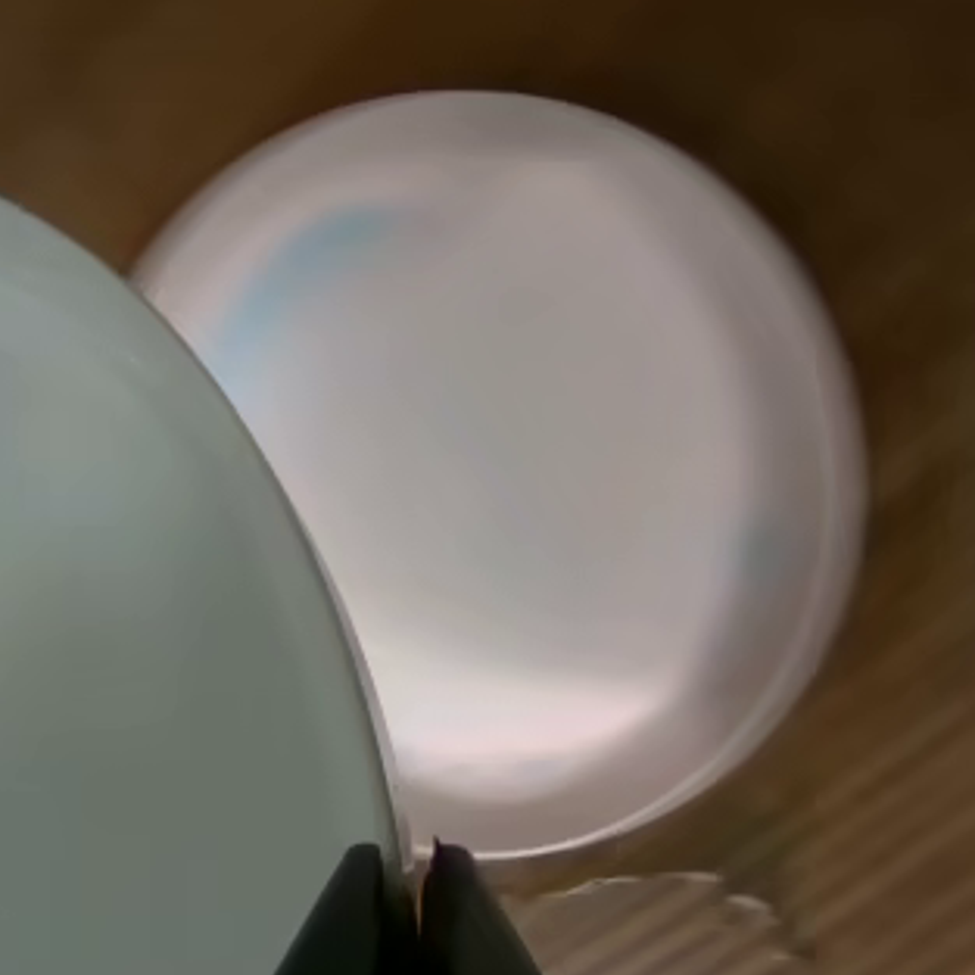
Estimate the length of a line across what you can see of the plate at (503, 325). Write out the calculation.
True size ≈ 18.6 cm
Edges: (382, 100), (719, 775)
Size in pixels = sqrt((719 - 382)^2 + (775 - 100)^2) = 754 px
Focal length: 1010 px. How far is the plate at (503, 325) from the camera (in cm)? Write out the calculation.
Depth = focal length * true size / size in pixels = 1010 * 18.6 / 754 = 24.9 cm
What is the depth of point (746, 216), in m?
0.234
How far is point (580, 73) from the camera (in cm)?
24.2
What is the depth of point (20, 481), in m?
0.129
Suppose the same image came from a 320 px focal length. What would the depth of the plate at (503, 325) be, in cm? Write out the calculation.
Depth = focal length * true size / size in pixels = 320 * 18.6 / 754 = 7.9 cm
